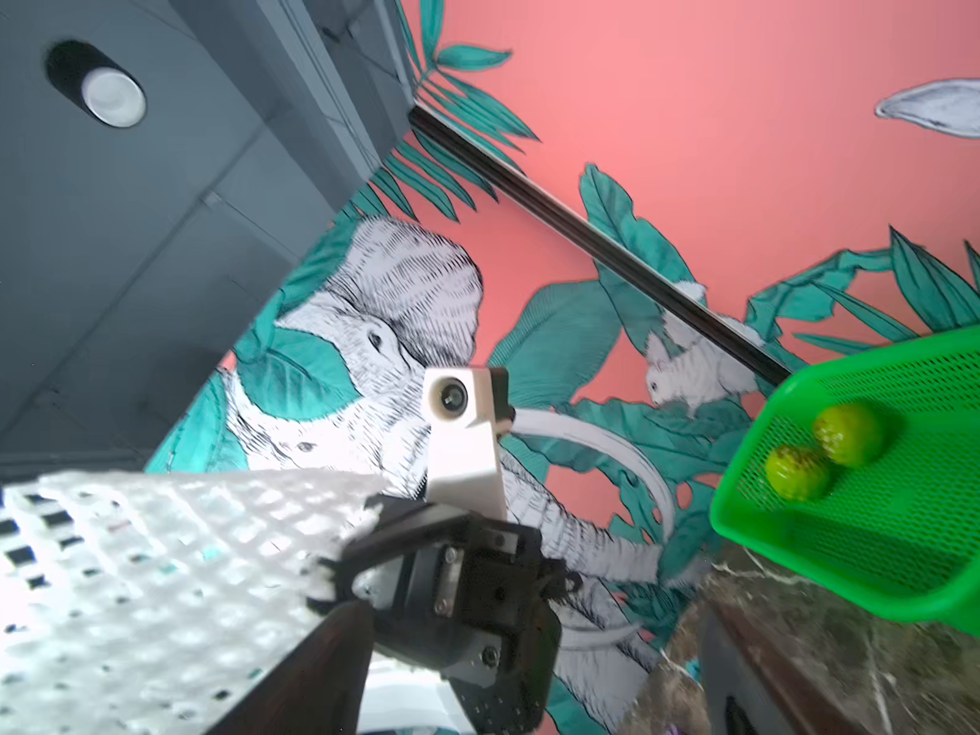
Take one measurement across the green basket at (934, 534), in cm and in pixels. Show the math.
Real size ≈ 26.7 cm
Edge pixels: (861, 606), (959, 330)
Size in pixels = sqrt((959 - 861)^2 + (606 - 330)^2) = 293 px
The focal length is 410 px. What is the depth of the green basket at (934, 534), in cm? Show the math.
Distance from the camera = focal length * real size / size in pixels = 410 * 26.7 / 293 = 37.4 cm
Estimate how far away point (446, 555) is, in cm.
19.8
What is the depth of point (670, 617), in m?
0.758
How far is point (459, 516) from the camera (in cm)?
20.1
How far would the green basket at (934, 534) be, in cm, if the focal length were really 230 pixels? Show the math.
Distance from the camera = focal length * real size / size in pixels = 230 * 26.7 / 293 = 21.0 cm
